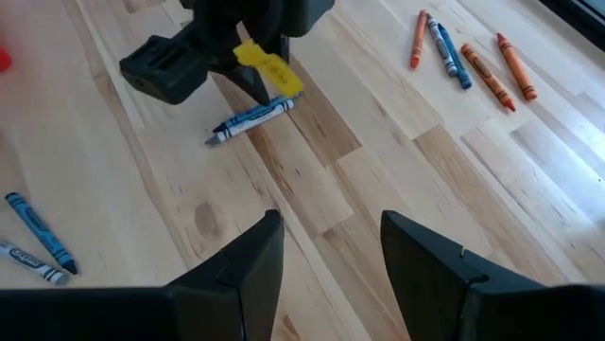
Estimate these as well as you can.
As for the spot at (583, 95) and the spot at (528, 282), the farther away is the spot at (583, 95).
From where the picture was taken, the spot at (247, 196) is about 26 centimetres away.
For the spot at (524, 120) versus the spot at (267, 278), the deeper object is the spot at (524, 120).
From where the picture was taken, the spot at (515, 172) is about 29 centimetres away.
The camera sees the spot at (143, 238) at a depth of 24 centimetres.
The distance from the spot at (267, 278) to the spot at (143, 238) is 21 centimetres.
